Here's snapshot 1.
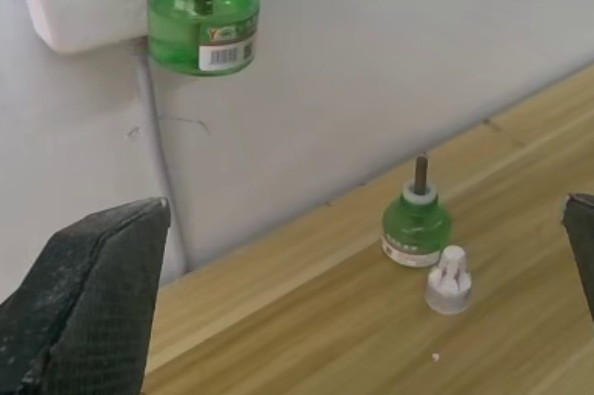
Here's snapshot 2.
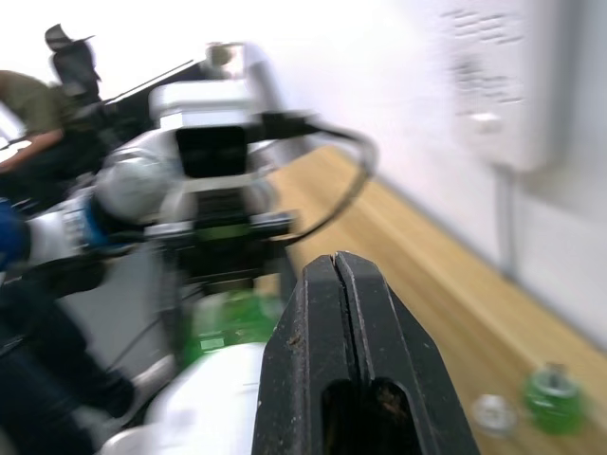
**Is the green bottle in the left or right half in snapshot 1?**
left

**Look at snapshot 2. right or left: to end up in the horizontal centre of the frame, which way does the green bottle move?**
left

